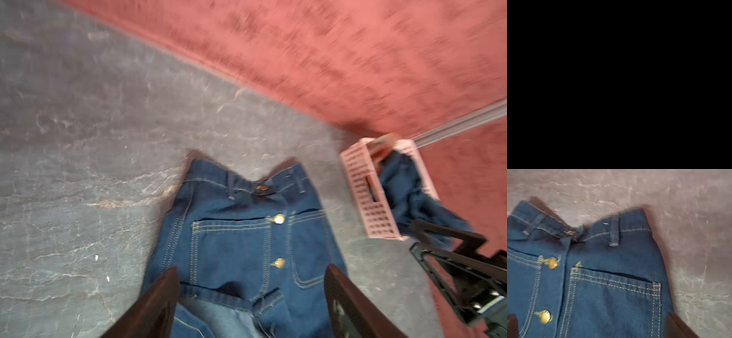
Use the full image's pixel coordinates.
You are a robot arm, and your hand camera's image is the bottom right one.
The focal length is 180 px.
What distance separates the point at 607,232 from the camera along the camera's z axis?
0.975 ft

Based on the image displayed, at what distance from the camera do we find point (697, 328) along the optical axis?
27.6 cm

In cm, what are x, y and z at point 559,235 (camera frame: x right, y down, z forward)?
(-11.0, -3.1, 32.1)

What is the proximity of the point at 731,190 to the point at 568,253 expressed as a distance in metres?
0.279

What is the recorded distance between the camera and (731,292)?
11.10 inches

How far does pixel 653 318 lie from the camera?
0.886 ft

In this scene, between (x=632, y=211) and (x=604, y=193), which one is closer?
(x=632, y=211)

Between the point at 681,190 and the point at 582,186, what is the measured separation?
0.195m

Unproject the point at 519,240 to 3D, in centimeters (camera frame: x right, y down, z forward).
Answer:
(-18.3, -2.2, 31.0)

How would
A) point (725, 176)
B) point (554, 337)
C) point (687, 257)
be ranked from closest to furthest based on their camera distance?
1. point (554, 337)
2. point (687, 257)
3. point (725, 176)

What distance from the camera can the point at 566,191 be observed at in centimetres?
37.6

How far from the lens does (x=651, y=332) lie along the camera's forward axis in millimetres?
267

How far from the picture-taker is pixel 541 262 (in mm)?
279

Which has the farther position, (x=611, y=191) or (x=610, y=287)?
(x=611, y=191)

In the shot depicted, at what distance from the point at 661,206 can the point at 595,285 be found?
17.4cm

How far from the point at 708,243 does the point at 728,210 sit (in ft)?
0.199

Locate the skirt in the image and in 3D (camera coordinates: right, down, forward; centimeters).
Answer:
(607, 302), at (-2.0, 6.2, 27.4)

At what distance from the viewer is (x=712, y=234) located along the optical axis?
0.307m
